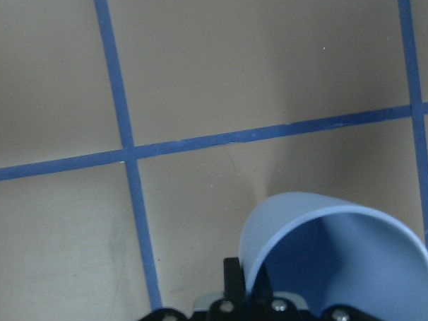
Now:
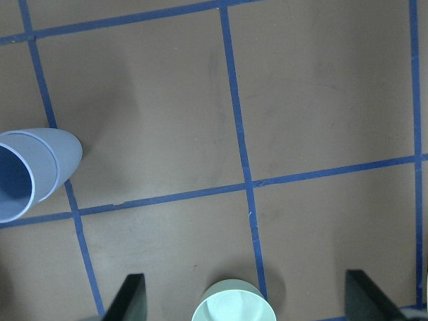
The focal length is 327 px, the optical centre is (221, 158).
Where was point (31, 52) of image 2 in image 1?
out of view
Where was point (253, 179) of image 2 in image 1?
out of view
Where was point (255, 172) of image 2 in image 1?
out of view
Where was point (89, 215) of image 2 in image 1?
out of view
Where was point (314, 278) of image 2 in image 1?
out of view
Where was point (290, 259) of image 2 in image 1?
out of view
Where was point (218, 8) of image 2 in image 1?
[123, 163]
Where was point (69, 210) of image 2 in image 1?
out of view
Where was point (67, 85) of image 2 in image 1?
out of view
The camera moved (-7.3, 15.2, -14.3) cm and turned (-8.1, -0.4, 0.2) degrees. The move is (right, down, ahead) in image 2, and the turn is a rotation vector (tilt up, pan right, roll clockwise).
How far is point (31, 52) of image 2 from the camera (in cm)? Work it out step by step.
Same point in image 1: out of view, so can't triangulate
Depth ≈ 41.1 cm
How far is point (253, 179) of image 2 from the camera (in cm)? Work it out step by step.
Same point in image 1: out of view, so can't triangulate
Depth ≈ 45.2 cm
